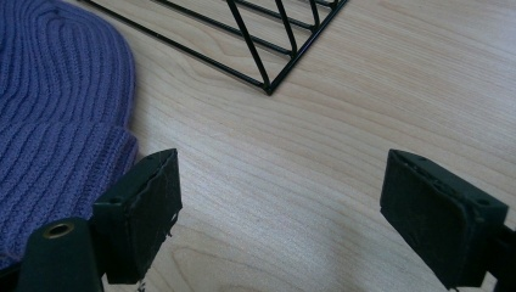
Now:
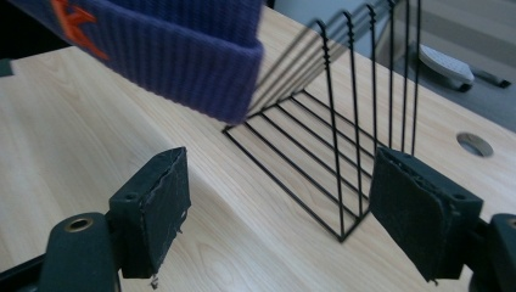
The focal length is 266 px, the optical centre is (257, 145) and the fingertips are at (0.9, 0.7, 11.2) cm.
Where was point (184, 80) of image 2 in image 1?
out of view
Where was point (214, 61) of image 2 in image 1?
out of view
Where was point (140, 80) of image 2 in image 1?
out of view
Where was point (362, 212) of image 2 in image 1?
[296, 49]
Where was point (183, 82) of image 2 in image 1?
out of view
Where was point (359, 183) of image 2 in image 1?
[280, 7]
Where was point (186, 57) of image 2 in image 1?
out of view
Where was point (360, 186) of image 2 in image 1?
[284, 11]
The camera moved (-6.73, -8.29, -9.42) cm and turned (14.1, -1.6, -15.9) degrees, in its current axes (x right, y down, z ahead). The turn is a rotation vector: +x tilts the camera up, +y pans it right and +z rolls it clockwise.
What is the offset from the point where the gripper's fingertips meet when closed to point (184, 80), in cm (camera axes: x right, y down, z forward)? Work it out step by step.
Match in image 1: out of view, so can't triangulate
Estimated depth ≈ 17.4 cm
Right of the camera = (x − centre x) × depth / focal length = (184 − 257) × 17.4 / 266 = -4.8 cm
Down from the camera = (y − centre y) × depth / focal length = (80 − 145) × 17.4 / 266 = -4.3 cm
Offset = (right, down, depth) − fingertips = (-4.8, -4.3, 17.4) − (0.9, 0.7, 11.2) = (-5.7, -5.0, 6.2) cm
Between the fingers? no
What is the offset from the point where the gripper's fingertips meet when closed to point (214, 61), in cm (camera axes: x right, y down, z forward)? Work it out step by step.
Match in image 1: out of view, so can't triangulate
Estimated depth ≈ 16.1 cm
Right of the camera = (x − centre x) × depth / focal length = (214 − 257) × 16.1 / 266 = -2.6 cm
Down from the camera = (y − centre y) × depth / focal length = (61 − 145) × 16.1 / 266 = -5.1 cm
Offset = (right, down, depth) − fingertips = (-2.6, -5.1, 16.1) − (0.9, 0.7, 11.2) = (-3.5, -5.8, 4.9) cm
Between the fingers? no
